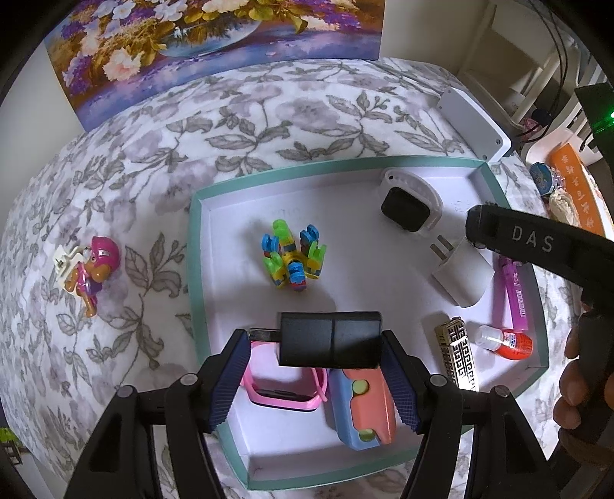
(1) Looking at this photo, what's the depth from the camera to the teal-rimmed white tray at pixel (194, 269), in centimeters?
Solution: about 15.3 centimetres
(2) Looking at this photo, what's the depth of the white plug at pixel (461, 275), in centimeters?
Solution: about 15.1 centimetres
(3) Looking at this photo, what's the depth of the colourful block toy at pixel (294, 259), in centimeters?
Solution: about 14.3 centimetres
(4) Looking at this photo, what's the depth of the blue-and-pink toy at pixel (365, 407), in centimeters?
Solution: about 13.2 centimetres
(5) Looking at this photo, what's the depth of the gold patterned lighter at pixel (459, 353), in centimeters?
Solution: about 14.5 centimetres
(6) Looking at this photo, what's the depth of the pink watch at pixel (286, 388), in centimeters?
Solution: about 15.3 centimetres
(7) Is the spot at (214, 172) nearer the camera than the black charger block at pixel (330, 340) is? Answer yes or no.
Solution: no
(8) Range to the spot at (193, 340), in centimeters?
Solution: about 16.4 centimetres
